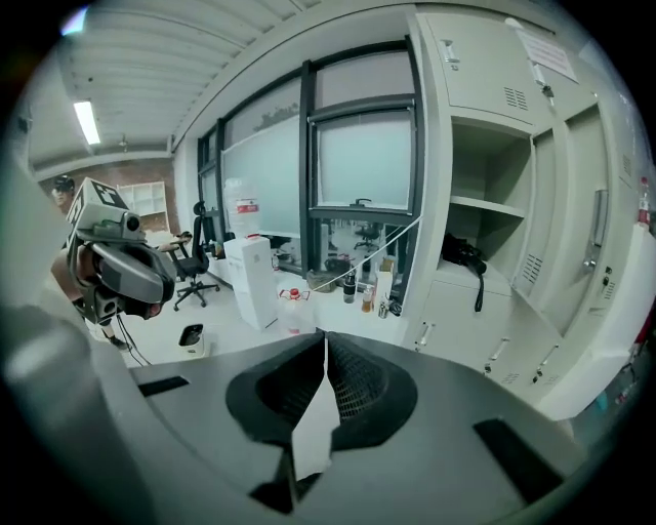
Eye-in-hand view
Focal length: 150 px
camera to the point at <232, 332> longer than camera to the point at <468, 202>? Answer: Yes
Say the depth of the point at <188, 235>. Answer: About 5.9 feet
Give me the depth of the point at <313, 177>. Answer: About 4.2 feet
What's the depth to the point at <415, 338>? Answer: About 1.5 feet
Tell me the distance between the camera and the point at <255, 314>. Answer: About 4.1 feet
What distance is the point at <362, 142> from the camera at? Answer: About 3.3 feet
